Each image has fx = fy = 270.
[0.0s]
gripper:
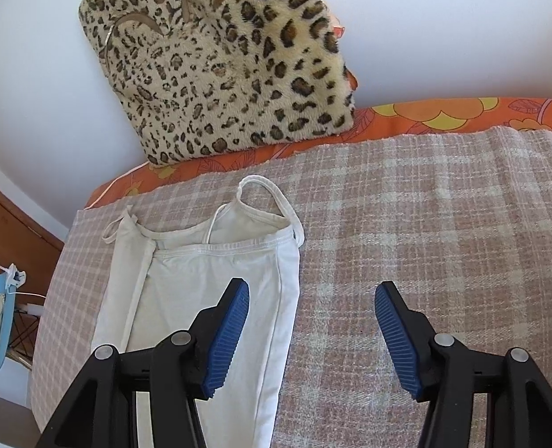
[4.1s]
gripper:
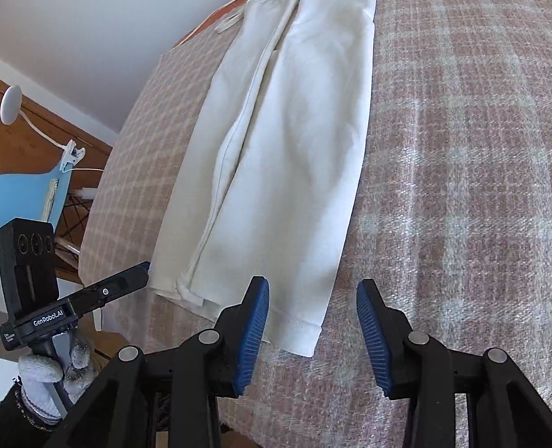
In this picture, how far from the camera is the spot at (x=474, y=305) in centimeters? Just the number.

9.7

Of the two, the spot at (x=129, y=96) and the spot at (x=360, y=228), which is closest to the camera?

spot at (x=360, y=228)

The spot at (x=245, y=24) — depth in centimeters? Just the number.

29.4

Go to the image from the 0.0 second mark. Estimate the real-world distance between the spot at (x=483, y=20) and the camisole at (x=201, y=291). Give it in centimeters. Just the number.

45.2

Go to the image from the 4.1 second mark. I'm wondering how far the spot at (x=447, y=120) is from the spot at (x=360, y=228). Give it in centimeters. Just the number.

8.3

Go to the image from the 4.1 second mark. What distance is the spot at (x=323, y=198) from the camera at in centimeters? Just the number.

15.3

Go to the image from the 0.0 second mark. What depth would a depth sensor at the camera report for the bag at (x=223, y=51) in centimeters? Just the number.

27.5

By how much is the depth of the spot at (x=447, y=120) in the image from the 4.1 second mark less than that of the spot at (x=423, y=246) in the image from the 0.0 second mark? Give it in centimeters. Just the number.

5.2

